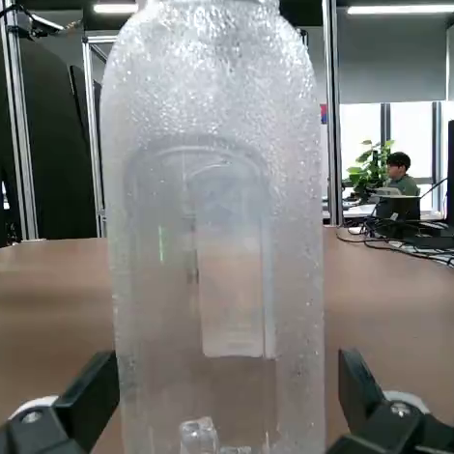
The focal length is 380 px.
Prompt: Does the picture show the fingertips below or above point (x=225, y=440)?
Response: The fingertips appear above point (x=225, y=440) in the picture.

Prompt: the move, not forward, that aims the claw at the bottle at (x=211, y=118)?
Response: In the wrist camera view, aligning the jaws with the bottle at (x=211, y=118) takes a move of 0.5cm left and 9.3cm up.

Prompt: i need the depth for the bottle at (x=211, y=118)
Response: The picture puts the bottle at (x=211, y=118) at a depth of 12.5cm.

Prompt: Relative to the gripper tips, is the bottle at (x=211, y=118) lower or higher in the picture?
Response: The bottle at (x=211, y=118) is higher in the picture.

